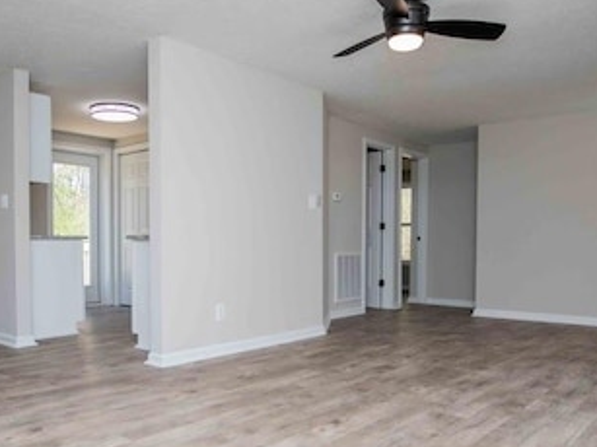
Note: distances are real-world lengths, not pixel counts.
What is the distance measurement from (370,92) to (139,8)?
106 inches

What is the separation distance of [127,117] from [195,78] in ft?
6.03

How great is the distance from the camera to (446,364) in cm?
436

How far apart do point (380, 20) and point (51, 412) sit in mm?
3014

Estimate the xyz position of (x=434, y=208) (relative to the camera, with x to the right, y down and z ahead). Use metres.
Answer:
(1.87, -0.17, 8.62)

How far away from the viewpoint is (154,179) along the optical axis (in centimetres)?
418

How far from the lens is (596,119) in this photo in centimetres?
662

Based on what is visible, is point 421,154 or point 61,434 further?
point 421,154

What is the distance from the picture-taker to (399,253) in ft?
26.0

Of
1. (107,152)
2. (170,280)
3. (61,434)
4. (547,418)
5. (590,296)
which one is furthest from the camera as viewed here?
(107,152)

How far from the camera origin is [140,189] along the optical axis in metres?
7.57

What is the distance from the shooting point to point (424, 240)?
8.62 m

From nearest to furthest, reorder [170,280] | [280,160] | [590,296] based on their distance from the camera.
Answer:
[170,280], [280,160], [590,296]

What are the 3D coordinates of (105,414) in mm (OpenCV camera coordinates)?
(-998, 992, 2899)

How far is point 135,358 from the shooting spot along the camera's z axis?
4347 millimetres

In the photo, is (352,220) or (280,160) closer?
(280,160)

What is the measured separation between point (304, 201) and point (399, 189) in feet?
9.29

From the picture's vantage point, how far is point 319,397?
335cm

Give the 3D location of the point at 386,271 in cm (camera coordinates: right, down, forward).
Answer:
(113, 65, 796)

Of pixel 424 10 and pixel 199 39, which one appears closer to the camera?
pixel 424 10

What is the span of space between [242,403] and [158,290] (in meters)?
1.28

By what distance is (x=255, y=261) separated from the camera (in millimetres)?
4932

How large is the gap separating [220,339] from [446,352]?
182cm
